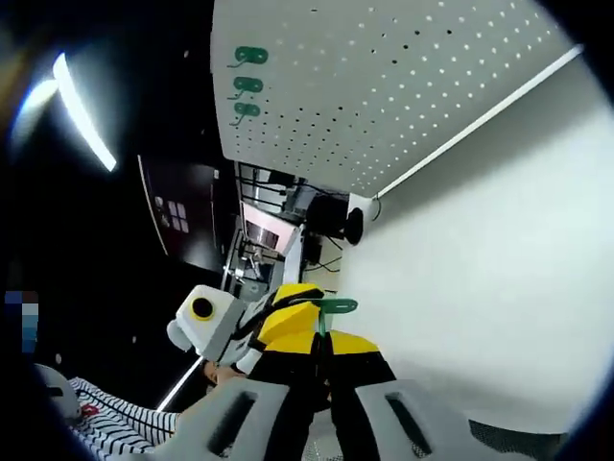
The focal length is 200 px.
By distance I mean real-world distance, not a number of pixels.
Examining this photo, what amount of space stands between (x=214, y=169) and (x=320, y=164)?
1.110 feet

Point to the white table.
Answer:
(499,250)

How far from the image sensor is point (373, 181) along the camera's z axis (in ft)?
1.347

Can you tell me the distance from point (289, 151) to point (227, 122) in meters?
0.130

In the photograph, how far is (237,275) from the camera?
5.399m

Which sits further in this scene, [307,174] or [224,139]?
[307,174]

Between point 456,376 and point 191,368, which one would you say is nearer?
point 456,376

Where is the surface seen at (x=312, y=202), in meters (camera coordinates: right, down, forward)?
(-0.091, -0.449, 2.671)

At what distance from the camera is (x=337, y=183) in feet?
1.469

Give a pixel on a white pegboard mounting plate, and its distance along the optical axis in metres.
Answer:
(403, 86), 0.184 metres

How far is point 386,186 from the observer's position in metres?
0.416

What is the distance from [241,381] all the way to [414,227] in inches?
12.97

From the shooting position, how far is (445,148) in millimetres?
262

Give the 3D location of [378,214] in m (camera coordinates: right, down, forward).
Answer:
(0.135, -0.049, 0.448)

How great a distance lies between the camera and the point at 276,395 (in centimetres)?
5.0

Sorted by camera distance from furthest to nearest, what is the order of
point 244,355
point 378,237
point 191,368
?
point 191,368 > point 378,237 > point 244,355

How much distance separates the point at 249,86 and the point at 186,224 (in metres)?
0.652

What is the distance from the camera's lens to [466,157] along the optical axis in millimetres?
217

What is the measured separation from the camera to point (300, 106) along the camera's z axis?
0.819 ft
